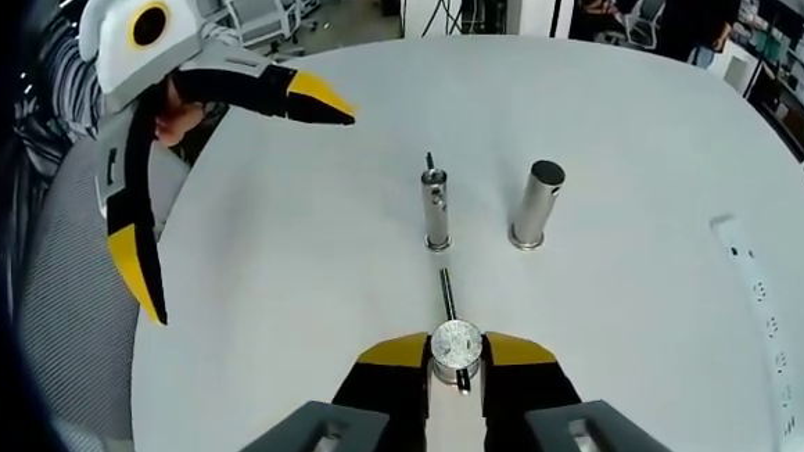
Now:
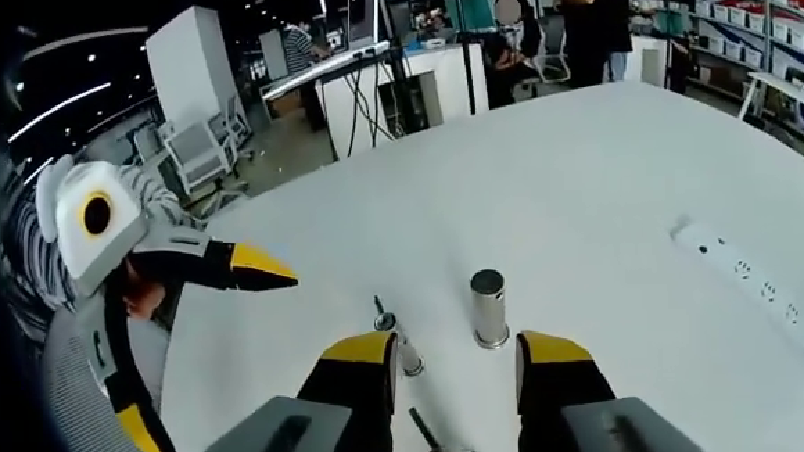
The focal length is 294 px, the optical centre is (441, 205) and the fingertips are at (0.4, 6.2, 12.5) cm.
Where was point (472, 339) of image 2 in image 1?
[504, 233]
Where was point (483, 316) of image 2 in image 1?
[527, 210]
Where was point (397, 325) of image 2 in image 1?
[444, 184]
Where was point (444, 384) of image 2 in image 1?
[464, 269]
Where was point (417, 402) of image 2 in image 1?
[445, 266]
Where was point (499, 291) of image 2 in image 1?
[557, 186]
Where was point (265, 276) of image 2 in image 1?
[321, 108]
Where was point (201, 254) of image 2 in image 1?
[257, 75]
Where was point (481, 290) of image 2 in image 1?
[542, 177]
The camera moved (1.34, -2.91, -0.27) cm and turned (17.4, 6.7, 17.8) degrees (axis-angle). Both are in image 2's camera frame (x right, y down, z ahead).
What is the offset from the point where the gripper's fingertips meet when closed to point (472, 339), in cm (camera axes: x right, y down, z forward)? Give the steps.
Match in image 1: (504, 233)
Lens distortion: too large to triangulate
Depth by eye ≈ 20.1 cm
Right of the camera ≈ 2.3 cm
Down from the camera ≈ 9.9 cm
Offset = (right, down, depth) − fingertips = (2.3, 9.9, 20.1) − (0.4, 6.2, 12.5) = (1.9, 3.7, 7.6) cm
Between the fingers? no
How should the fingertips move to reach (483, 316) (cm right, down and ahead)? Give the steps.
Match in image 1: (527, 210)
Lens distortion: too large to triangulate
Depth by eye ≈ 17.3 cm
Right of the camera ≈ 2.6 cm
Down from the camera ≈ 7.0 cm
Offset = (right, down, depth) − fingertips = (2.6, 7.0, 17.3) − (0.4, 6.2, 12.5) = (2.2, 0.8, 4.8) cm
Between the fingers? no
